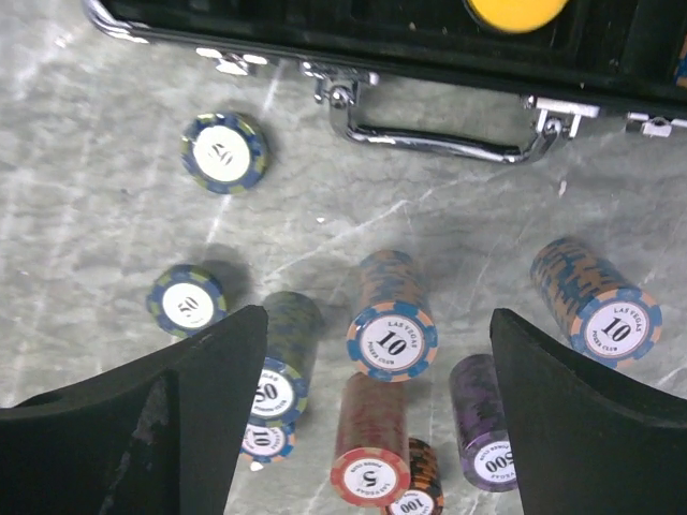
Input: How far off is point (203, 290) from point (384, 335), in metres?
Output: 0.105 m
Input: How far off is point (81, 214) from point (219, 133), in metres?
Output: 0.098 m
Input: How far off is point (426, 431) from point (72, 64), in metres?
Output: 0.285 m
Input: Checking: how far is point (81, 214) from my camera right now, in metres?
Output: 0.268 m
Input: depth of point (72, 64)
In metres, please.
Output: 0.239 m
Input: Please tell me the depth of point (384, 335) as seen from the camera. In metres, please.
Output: 0.202 m
